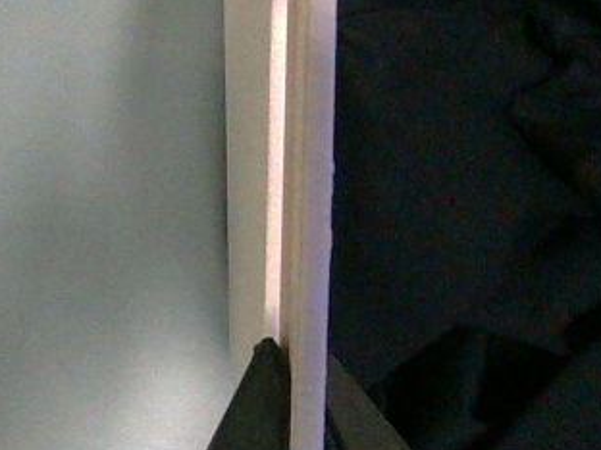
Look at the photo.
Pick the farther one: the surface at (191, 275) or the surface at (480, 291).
The surface at (191, 275).
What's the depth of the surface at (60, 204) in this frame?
Around 34.6 centimeters.
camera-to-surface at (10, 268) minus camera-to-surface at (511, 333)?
Around 5.0 centimeters.
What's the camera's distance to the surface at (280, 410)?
Around 8.2 centimeters.
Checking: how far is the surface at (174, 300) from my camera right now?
Around 35.3 centimeters.
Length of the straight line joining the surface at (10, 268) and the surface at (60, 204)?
Around 3.7 centimeters.
